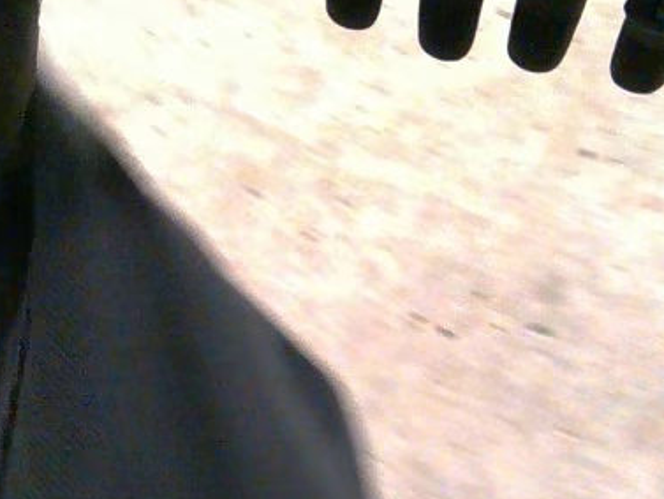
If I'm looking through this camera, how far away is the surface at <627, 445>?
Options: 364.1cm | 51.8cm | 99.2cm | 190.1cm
51.8cm
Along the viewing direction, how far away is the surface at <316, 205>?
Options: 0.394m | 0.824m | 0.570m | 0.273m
0.570m
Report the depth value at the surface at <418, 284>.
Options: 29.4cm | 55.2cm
55.2cm
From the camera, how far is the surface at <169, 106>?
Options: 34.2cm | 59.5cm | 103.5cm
59.5cm
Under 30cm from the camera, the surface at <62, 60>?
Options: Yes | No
No
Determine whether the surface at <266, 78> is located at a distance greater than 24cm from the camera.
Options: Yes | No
Yes
